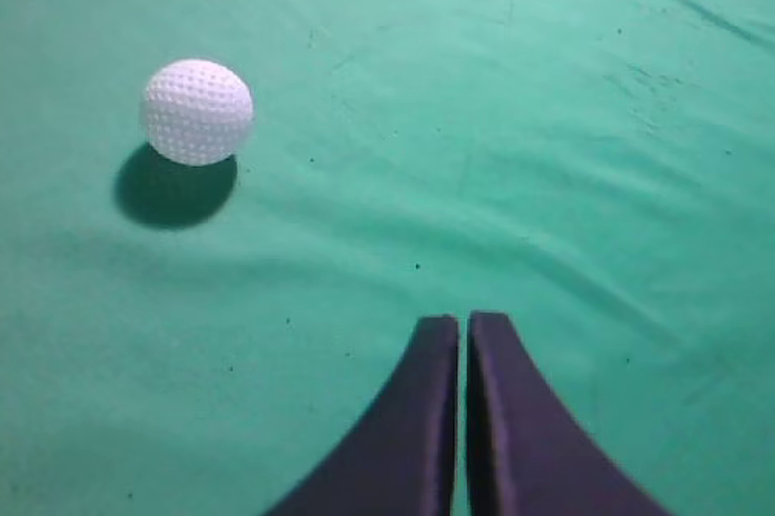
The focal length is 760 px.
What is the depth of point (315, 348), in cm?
26.2
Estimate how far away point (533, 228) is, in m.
0.321
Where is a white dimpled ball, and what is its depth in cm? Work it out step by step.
Pixel: (196, 102)
Endpoints: (197, 60), (197, 165)
Apparent span = 165 - 60 = 105 px
Actual span ≈ 3.9 cm
Distance from the camera = focal length * actual span / apparent span = 760 * 3.9 / 105 = 28.2 cm
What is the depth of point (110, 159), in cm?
29.1
